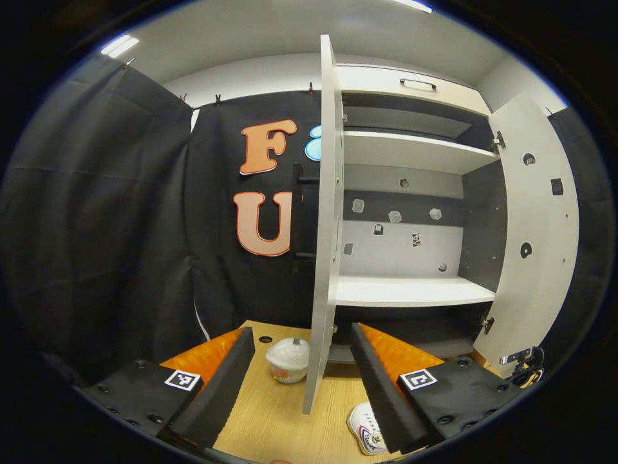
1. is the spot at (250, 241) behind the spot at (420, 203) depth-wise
Yes.
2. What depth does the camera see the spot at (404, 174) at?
68.0 centimetres.
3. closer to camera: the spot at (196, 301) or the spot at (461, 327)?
The spot at (461, 327).
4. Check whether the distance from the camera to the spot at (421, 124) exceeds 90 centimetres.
No.
